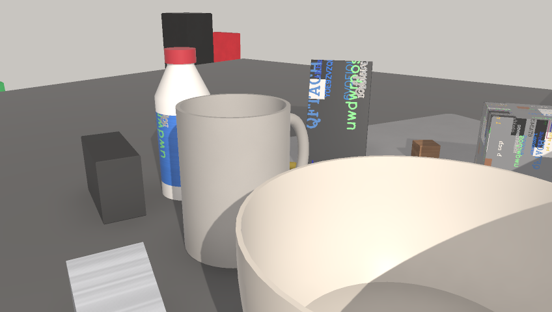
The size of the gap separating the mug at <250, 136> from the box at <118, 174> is 58 mm.
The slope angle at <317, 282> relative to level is 62 degrees.
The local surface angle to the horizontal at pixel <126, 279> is 30 degrees.
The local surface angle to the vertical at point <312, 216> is 7 degrees.
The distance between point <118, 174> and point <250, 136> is 156 mm.
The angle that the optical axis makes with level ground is 19 degrees.
